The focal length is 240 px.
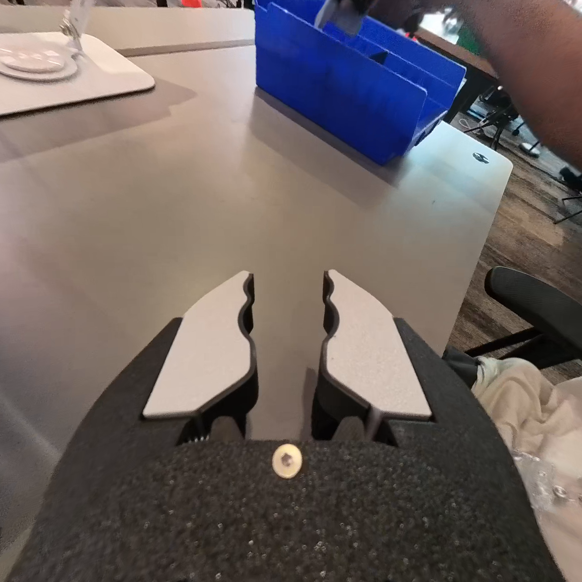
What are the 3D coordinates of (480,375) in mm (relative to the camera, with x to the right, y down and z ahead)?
(280, 125, 361)

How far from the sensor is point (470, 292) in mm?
1360

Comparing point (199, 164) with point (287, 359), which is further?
point (199, 164)

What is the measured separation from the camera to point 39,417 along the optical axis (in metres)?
0.140

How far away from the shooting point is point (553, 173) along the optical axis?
264.8 cm

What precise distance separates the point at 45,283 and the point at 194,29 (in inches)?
23.51

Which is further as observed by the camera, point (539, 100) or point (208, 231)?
point (539, 100)

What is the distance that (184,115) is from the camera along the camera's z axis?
32.7 cm

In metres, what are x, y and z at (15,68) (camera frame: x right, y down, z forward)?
(-0.313, -0.253, 0.278)

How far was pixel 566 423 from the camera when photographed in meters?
0.307

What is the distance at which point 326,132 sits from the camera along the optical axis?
39.4 centimetres

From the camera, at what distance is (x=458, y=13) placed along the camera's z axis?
0.301 m

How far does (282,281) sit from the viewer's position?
0.228 meters

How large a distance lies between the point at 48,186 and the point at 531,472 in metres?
0.556

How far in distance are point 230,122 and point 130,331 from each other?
1.045 feet

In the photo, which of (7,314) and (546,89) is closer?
(7,314)

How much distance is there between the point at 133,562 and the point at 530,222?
2.784 metres

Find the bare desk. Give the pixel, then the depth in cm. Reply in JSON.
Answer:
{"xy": [188, 205], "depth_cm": 24.9}

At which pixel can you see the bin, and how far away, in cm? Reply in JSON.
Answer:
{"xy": [330, 94], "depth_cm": 35.4}
